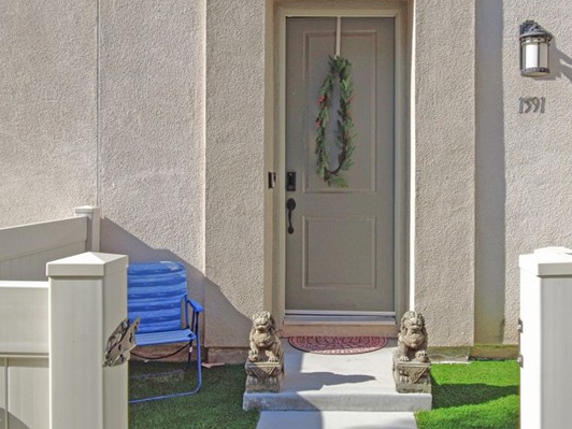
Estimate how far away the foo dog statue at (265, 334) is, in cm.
409.4
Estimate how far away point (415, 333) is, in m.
4.078
